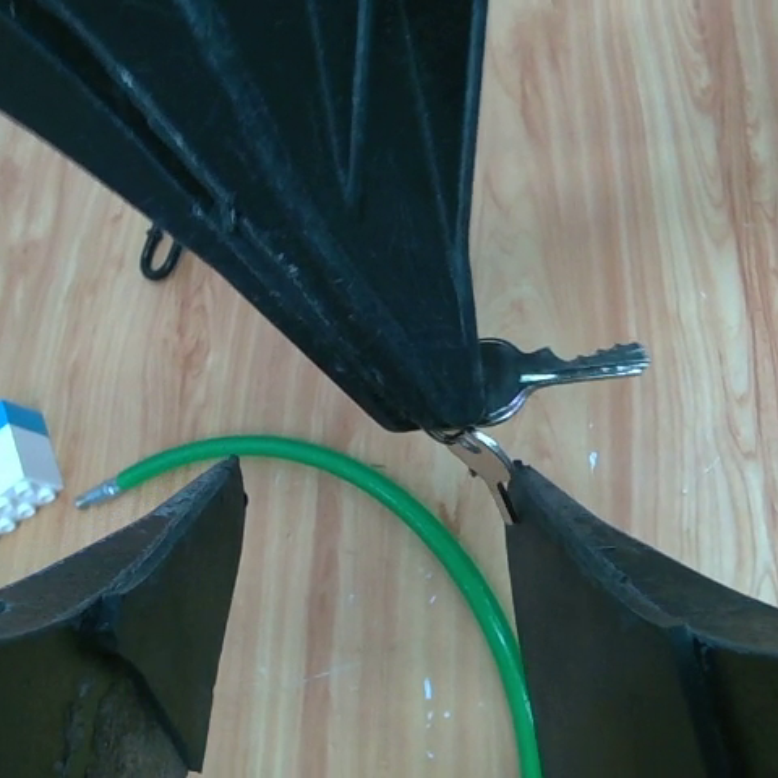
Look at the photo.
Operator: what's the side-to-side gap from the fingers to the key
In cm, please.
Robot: 2.3 centimetres right
